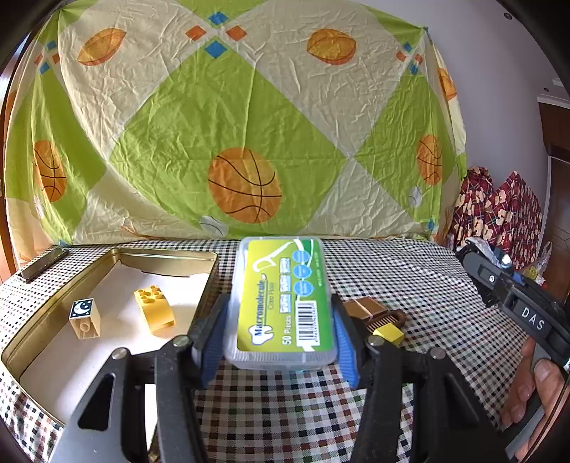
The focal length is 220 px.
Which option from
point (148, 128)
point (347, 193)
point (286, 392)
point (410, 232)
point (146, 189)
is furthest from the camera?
point (410, 232)

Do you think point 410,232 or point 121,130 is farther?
point 410,232

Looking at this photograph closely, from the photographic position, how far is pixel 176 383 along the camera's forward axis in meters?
0.053

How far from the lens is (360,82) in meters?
0.398

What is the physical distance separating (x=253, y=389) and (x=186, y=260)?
8.62 inches

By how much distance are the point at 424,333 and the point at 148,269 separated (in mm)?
429

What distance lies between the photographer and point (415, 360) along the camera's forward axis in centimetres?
6.4

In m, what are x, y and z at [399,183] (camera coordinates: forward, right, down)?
(0.515, 0.331, -0.164)

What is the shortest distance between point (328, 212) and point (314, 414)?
42.6 centimetres

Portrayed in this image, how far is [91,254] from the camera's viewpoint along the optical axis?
35.7 centimetres

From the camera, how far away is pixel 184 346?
7.2 cm

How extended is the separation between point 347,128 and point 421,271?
0.362m

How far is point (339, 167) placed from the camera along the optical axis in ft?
1.520

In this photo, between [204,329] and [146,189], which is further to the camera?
[146,189]

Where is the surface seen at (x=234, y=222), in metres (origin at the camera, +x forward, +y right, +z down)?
(0.459, -0.094, -0.046)

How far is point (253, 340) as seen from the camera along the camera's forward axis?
9.0 centimetres

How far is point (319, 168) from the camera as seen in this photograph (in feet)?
1.487

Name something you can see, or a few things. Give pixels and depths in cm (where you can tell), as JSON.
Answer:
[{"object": "gold tin", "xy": [118, 255], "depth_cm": 29.6}, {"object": "brown comb", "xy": [374, 313], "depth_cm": 24.7}, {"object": "basketball-print sheet", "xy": [232, 125], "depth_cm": 37.6}, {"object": "green label", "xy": [283, 303], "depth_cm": 10.2}, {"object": "dark phone", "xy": [43, 264]}, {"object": "yellow curved brick", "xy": [154, 309], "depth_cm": 19.2}]
